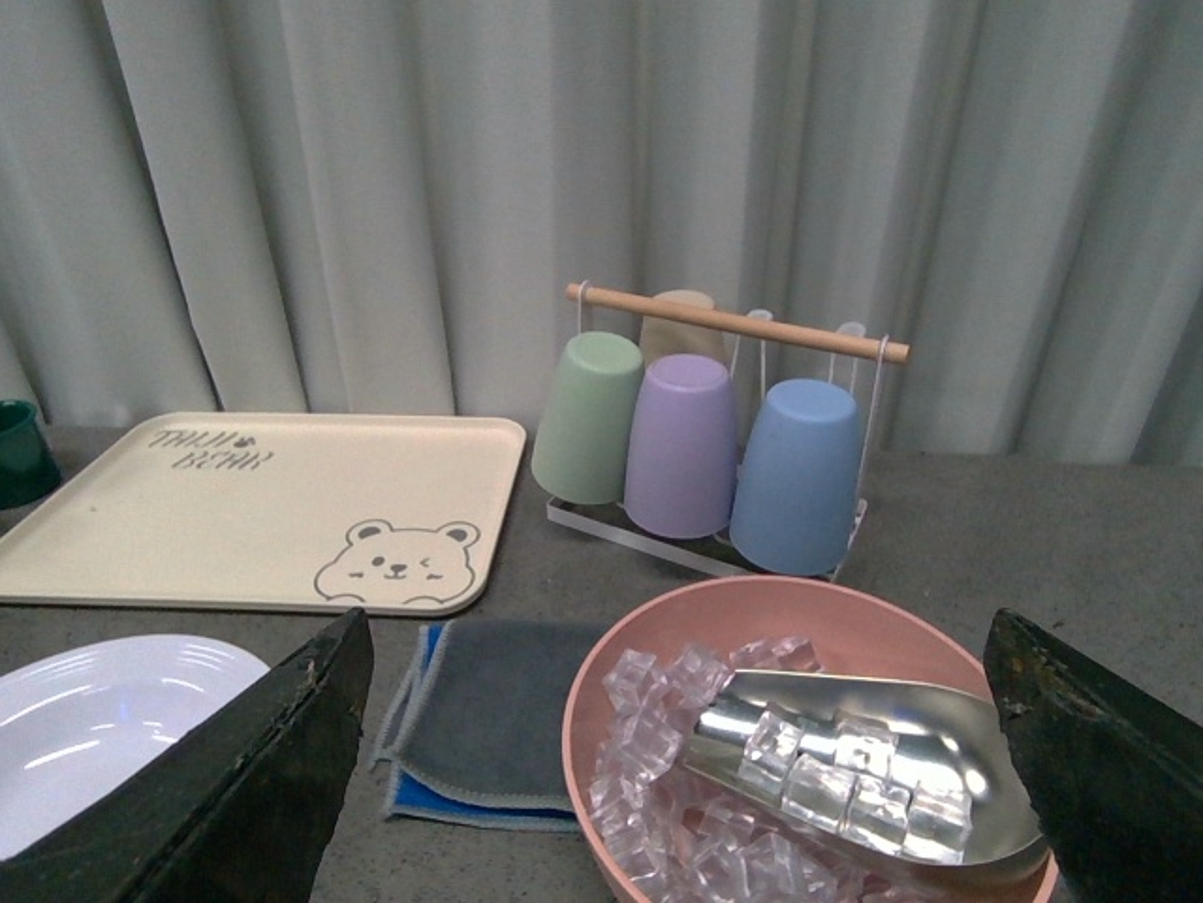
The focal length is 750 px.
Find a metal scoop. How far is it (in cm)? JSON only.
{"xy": [946, 728], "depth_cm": 30.9}
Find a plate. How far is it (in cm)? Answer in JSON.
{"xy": [89, 713], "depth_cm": 41.8}
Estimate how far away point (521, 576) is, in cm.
55.4
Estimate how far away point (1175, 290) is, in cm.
60.7
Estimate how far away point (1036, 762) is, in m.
0.09
